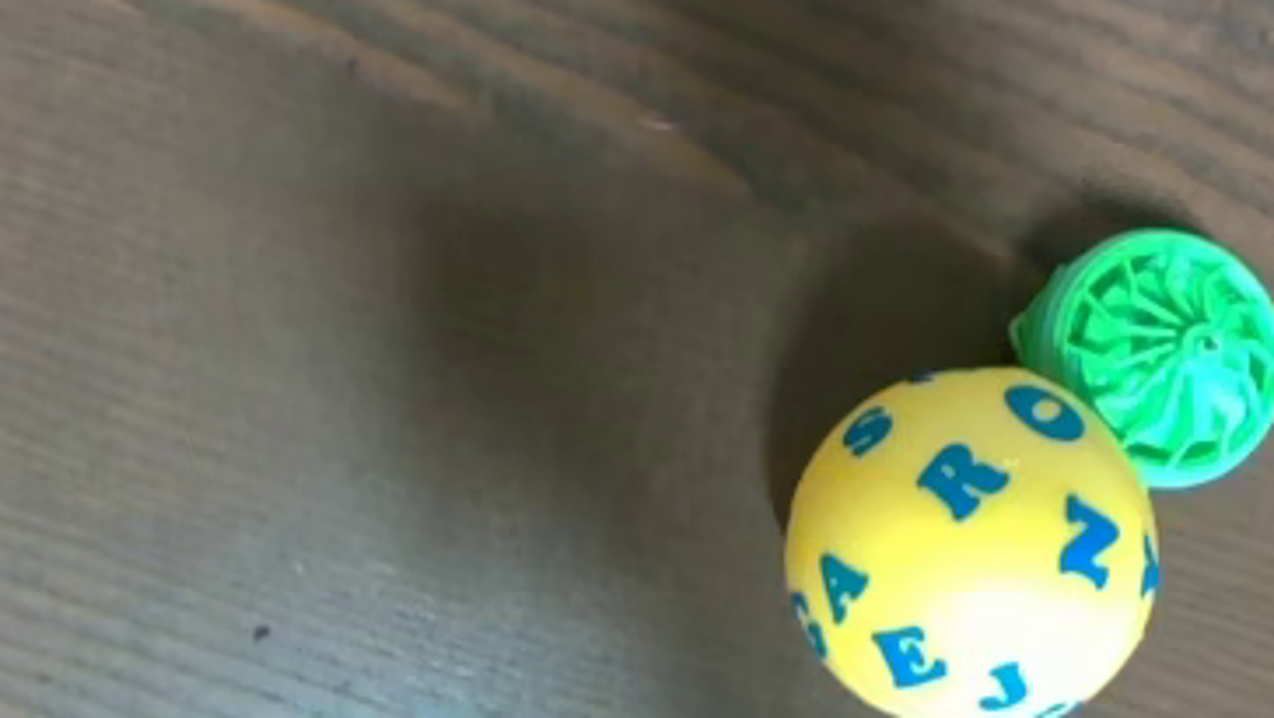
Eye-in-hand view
the yellow lettered ball near (971, 513) - width: 62 millimetres
the yellow lettered ball near (971, 513) z distance from camera: 181 millimetres
range to the bright green disc near (1149, 327): 219 millimetres
